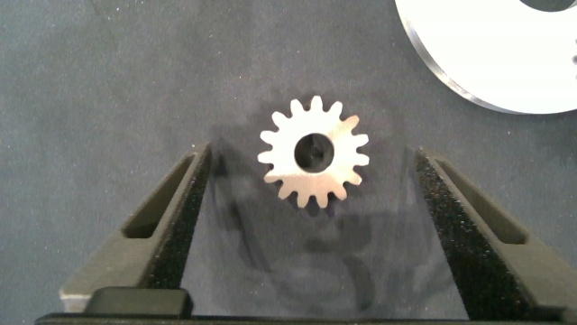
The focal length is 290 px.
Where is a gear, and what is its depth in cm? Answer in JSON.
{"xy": [313, 157], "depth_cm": 13.4}
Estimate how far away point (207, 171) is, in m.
0.118
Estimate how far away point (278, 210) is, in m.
0.136
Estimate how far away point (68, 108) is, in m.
0.126
